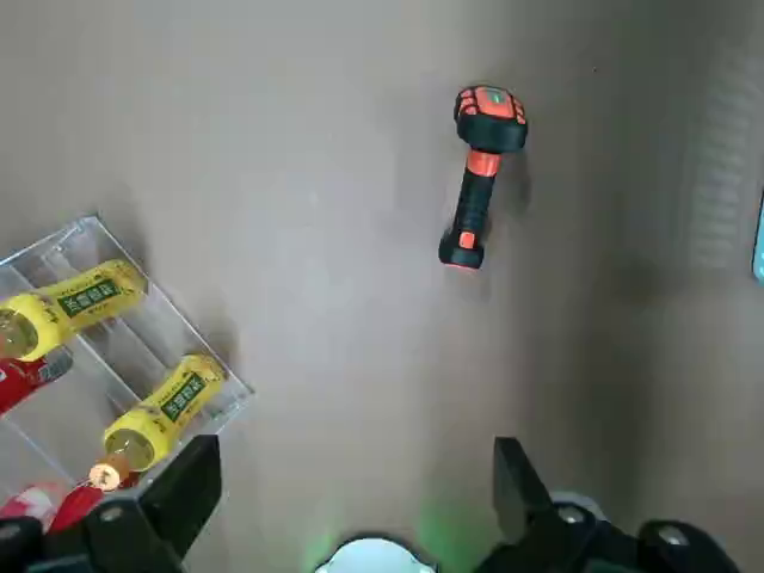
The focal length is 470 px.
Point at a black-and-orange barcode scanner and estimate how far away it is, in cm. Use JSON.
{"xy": [492, 124], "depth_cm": 44.0}
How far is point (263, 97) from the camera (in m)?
0.53
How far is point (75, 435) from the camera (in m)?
0.68
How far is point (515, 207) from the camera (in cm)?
55.4
